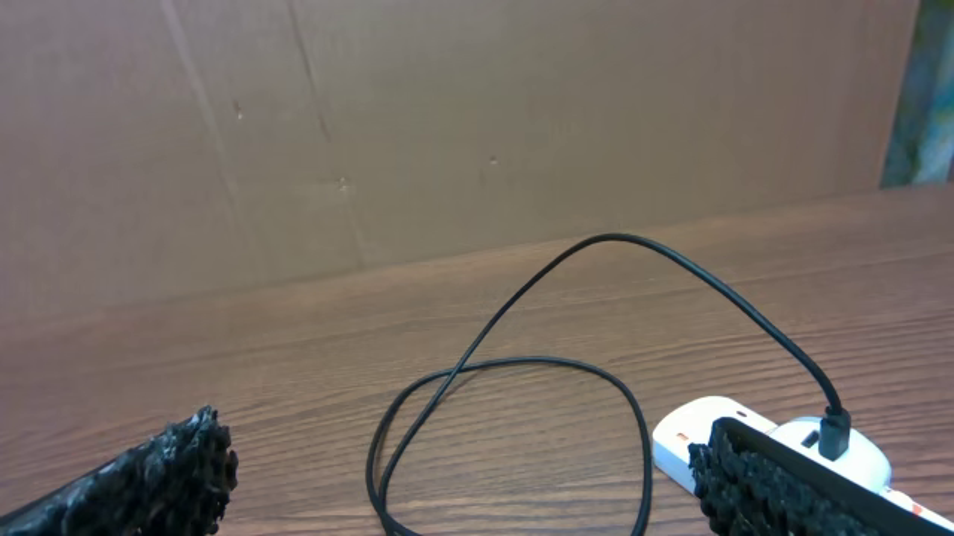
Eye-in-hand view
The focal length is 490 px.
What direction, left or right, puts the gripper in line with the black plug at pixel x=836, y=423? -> right
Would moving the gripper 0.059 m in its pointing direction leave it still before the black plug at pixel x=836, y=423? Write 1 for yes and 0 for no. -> 1
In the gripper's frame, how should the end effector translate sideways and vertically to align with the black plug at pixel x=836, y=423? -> right 0.164 m, down 0.084 m
